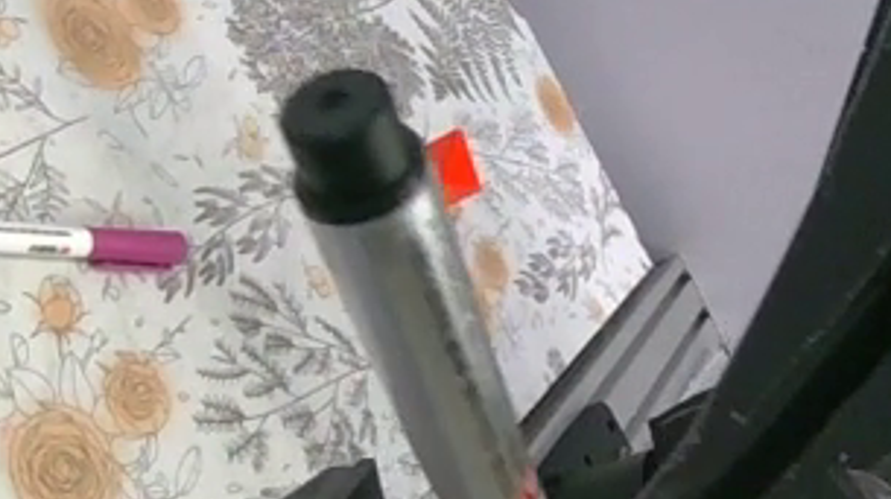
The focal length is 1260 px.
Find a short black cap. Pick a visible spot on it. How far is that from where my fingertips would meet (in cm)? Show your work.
Where the fingertips would meet: pixel (595, 495), depth ≈ 14.9 cm
Short black cap: pixel (354, 147), depth ≈ 8.8 cm
Forward = object depth - fingertip depth = 8.8 - 14.9 = -6.1 cm
Right of the fingertips ≈ -1.6 cm
Down from the fingertips ≈ -3.2 cm
Total distance = √(forward² + right² + down²) = √((-6.1)² + (-1.6)² + (-3.2)²) = 7.1 cm
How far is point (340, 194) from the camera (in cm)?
9.0
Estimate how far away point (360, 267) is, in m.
0.10
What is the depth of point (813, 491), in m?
0.17
